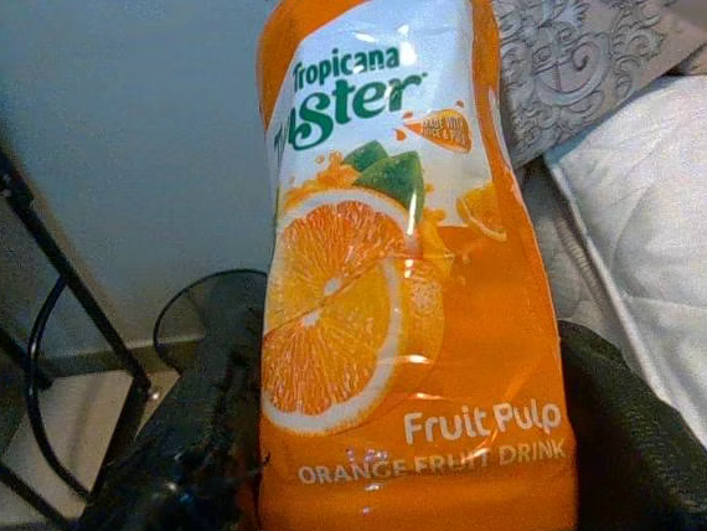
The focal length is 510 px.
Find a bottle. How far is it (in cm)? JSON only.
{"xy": [401, 299], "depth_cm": 6.6}
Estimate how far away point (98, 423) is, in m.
0.98
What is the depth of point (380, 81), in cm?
7.9
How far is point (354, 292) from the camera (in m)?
0.07
